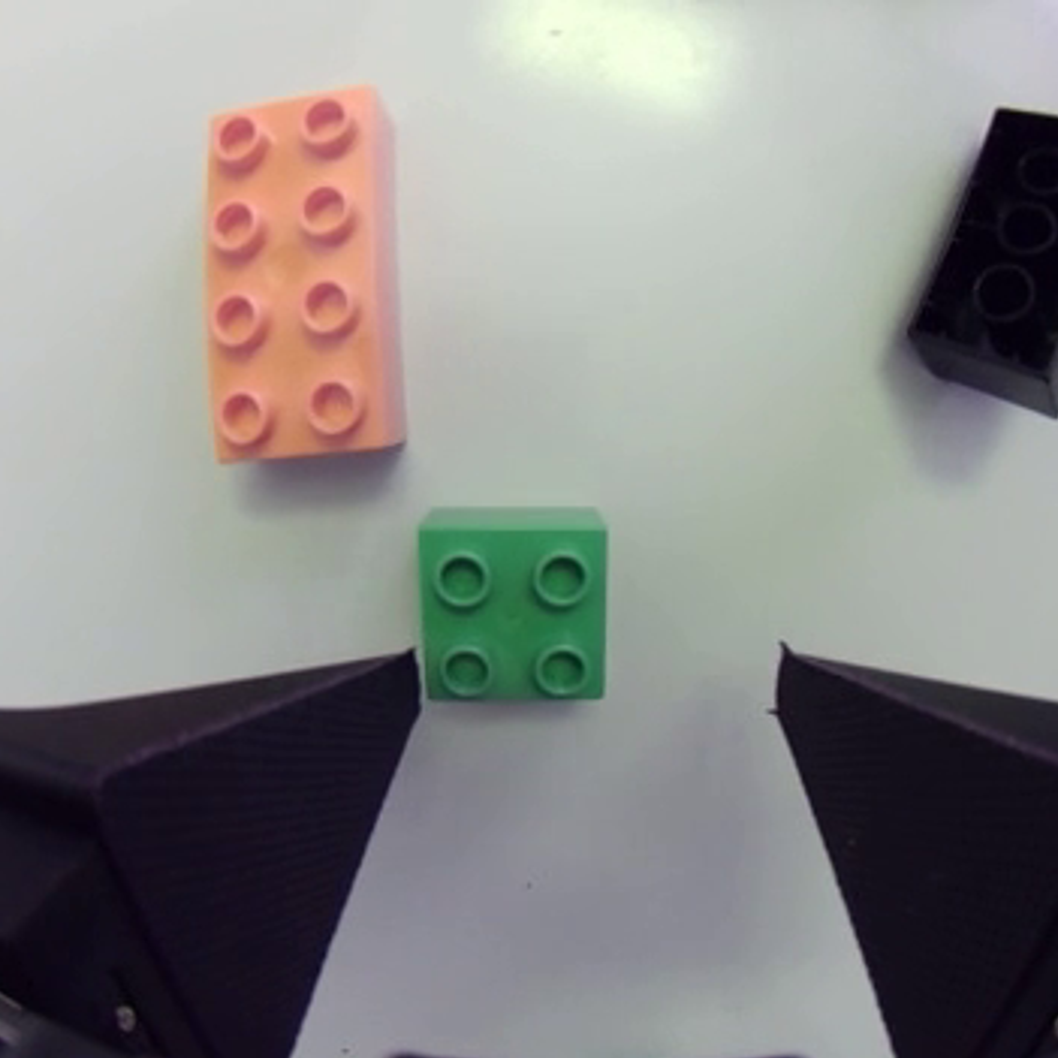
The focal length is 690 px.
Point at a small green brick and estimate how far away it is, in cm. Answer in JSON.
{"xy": [513, 604], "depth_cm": 11.2}
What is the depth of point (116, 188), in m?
0.111
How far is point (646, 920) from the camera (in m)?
0.147
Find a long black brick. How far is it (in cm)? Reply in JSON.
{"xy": [1023, 221], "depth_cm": 11.0}
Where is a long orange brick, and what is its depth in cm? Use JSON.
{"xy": [302, 272], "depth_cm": 10.1}
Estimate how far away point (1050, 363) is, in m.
0.099
